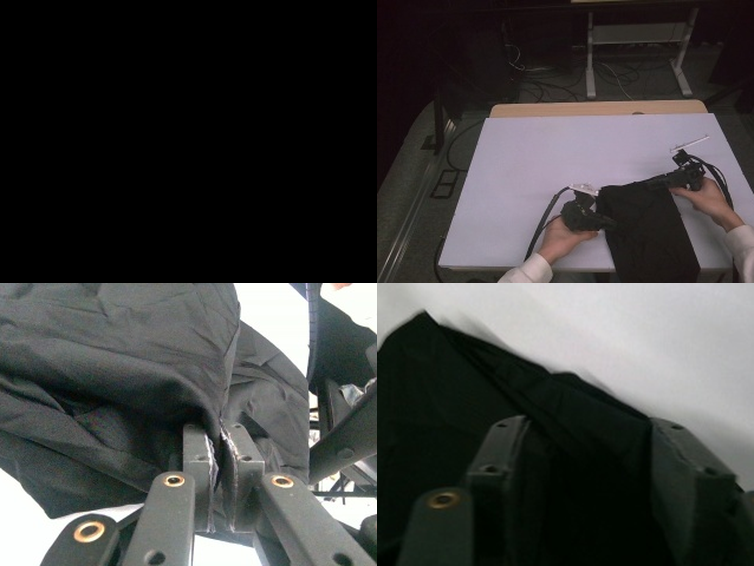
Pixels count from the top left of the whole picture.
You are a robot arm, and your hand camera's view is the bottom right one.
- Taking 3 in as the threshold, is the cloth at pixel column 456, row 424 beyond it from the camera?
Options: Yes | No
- Yes
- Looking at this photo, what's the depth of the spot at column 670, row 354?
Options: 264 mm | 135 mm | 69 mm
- 135 mm
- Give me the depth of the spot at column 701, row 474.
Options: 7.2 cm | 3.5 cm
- 7.2 cm
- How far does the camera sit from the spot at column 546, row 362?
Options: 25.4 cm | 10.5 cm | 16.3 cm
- 16.3 cm
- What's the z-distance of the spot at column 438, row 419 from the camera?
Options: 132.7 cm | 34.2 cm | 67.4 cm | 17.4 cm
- 17.4 cm
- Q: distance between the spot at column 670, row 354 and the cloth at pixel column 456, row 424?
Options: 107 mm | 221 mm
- 107 mm
